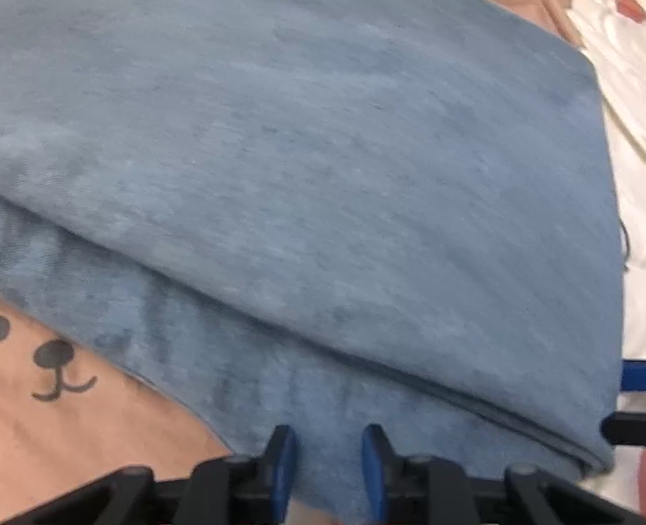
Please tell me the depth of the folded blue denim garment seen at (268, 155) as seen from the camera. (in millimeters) 201 mm.
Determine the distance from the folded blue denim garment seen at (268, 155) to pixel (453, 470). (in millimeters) 153 mm.
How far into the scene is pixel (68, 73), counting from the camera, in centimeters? 18.2 cm.
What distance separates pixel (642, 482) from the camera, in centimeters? 20.1 cm.
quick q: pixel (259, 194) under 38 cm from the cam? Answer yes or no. Yes.
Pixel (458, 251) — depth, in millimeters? 203 mm.
